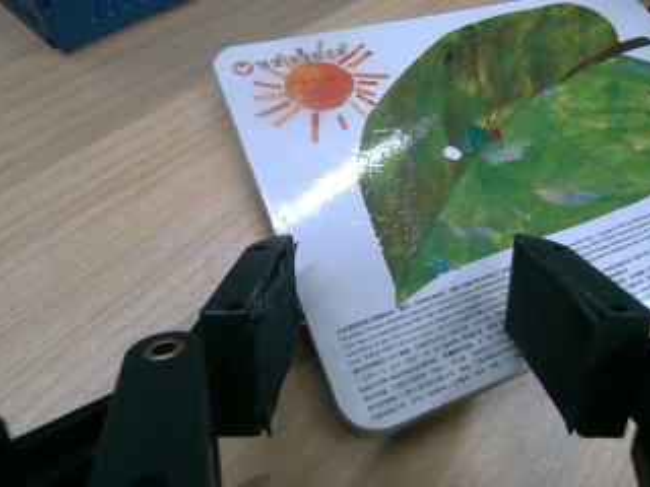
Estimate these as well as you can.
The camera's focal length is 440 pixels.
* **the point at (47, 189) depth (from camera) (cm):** 13.2
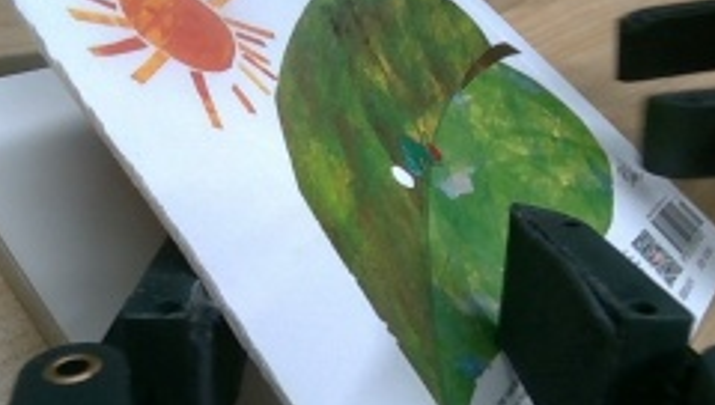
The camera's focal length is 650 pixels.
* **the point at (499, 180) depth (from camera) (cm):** 15.1
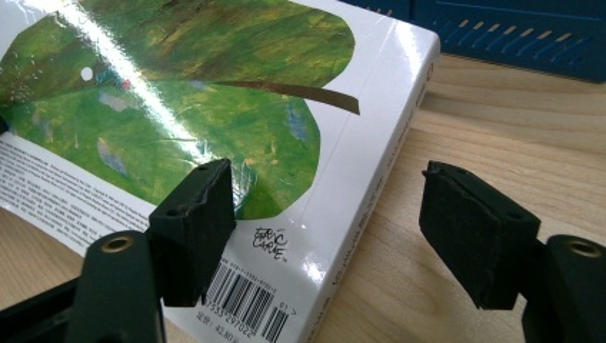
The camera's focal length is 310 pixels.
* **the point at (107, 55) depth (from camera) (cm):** 12.1
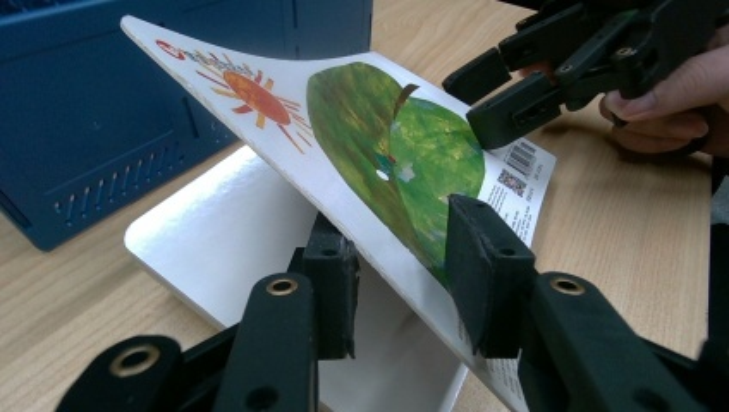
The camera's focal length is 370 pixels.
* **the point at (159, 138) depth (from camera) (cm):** 18.5
